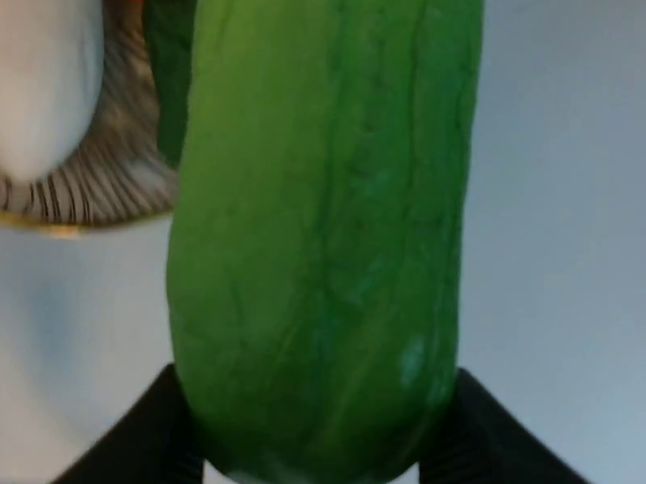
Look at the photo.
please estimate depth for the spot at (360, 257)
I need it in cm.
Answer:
approximately 8.9 cm
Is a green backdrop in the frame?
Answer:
no
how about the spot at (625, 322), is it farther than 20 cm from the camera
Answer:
yes
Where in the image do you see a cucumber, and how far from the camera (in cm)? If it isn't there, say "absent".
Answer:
(322, 180), 8.8 cm
